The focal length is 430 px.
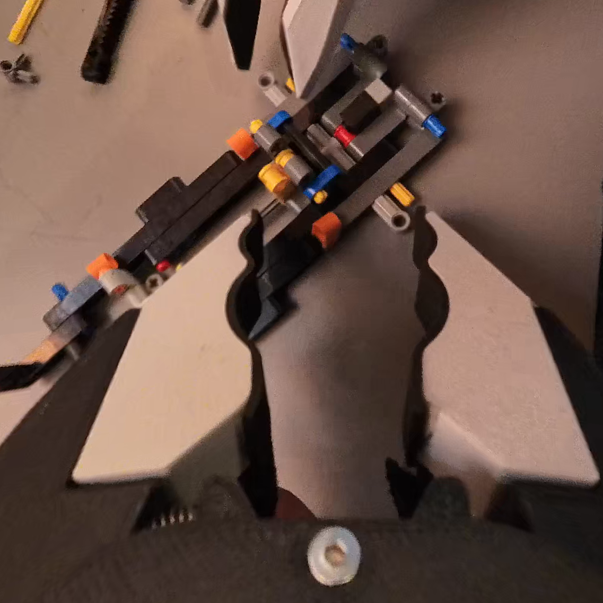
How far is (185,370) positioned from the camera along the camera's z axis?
8.1 centimetres

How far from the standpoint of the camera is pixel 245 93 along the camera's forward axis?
0.596ft

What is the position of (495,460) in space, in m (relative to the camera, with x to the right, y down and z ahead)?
(0.029, 0.023, 0.063)

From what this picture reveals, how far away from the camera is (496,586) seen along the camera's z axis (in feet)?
0.16

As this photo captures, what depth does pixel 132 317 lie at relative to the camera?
3.68 inches

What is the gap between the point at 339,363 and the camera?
161 mm

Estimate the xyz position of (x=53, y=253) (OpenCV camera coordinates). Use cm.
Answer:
(-10.8, -2.3, 19.8)

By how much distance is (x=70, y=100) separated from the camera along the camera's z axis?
204 millimetres

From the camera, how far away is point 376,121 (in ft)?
0.52

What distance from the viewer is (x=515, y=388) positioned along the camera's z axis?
0.238 feet

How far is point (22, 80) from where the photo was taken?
0.681ft
